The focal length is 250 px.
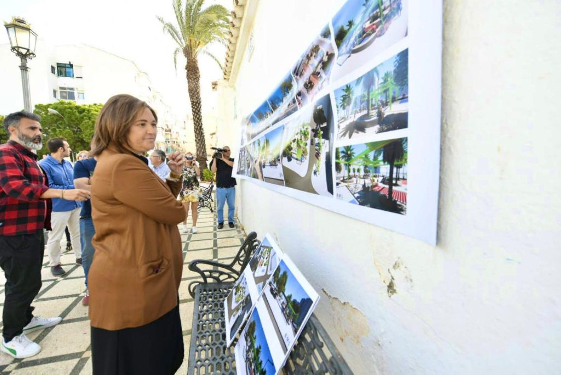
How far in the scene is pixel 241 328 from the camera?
1547 millimetres

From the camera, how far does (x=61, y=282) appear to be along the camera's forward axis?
11.4 ft

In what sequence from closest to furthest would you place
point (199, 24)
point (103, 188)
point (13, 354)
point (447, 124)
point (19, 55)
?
point (447, 124), point (103, 188), point (13, 354), point (19, 55), point (199, 24)

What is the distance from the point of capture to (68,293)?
3.19m

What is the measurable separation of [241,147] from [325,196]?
11.1 ft

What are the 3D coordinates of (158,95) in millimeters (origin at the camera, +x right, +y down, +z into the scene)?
(-27538, -20868, 56812)

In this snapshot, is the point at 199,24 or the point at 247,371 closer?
the point at 247,371

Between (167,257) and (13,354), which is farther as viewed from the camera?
(13,354)

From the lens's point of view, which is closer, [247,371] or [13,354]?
[247,371]

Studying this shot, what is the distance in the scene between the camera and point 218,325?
189cm

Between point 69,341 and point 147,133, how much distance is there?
2321mm

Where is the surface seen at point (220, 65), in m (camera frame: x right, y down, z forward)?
(-3.12, -6.33, 13.05)

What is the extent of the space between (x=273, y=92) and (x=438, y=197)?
2.03m

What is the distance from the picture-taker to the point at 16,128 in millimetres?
2213

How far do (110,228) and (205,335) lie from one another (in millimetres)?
984

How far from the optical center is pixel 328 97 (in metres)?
1.31

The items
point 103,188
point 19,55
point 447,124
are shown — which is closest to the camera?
point 447,124

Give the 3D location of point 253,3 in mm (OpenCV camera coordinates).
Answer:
(-435, -2983, 4070)

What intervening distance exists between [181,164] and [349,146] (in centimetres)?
125

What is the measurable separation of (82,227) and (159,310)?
2281mm

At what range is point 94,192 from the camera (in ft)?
4.16

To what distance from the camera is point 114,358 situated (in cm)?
129

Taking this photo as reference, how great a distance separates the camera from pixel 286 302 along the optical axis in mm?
1201
